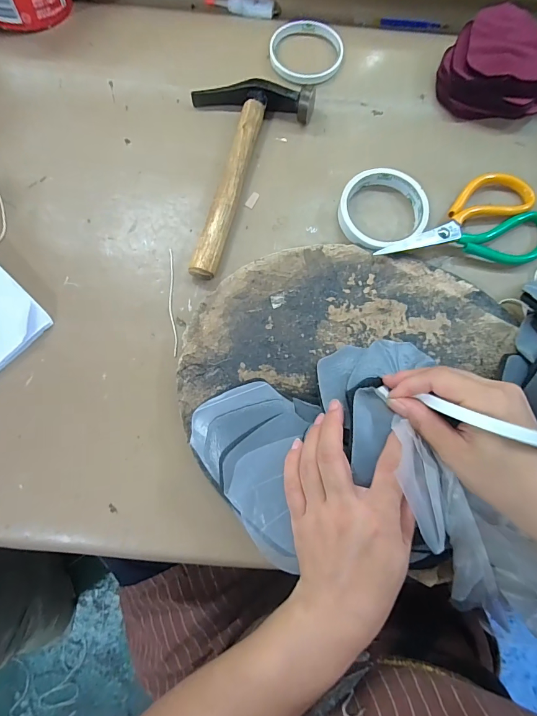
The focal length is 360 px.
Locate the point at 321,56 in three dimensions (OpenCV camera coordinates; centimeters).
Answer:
(5.9, -33.5, 40.0)

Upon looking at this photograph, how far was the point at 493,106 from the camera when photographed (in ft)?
1.256

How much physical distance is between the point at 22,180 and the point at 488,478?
1.648 ft

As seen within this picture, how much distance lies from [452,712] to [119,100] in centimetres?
61.0

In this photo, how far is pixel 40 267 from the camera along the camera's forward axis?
361 mm

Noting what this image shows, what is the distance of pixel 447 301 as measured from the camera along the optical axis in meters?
0.347

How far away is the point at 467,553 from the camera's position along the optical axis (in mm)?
276

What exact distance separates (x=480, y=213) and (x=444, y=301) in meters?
0.103

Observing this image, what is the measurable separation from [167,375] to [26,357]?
0.134 m

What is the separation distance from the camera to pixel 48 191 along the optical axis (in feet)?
1.240

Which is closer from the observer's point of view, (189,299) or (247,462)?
(247,462)

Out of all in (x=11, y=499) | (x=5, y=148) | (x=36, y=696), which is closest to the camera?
(x=11, y=499)

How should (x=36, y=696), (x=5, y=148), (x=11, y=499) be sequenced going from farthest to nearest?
1. (x=36, y=696)
2. (x=5, y=148)
3. (x=11, y=499)

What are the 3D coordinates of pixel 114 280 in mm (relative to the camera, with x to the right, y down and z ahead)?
(-155, -78, 362)

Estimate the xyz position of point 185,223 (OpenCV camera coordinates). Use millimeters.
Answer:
(-87, -141, 376)

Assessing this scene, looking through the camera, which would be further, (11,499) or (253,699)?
(11,499)

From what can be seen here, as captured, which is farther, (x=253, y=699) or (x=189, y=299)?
(x=189, y=299)

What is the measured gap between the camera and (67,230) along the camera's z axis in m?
0.372

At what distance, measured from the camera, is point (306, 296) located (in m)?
0.347

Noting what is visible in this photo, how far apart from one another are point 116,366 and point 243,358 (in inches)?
4.83

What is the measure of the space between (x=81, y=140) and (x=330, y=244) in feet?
0.961

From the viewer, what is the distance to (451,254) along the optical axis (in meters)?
0.374

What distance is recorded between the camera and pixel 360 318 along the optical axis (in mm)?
343
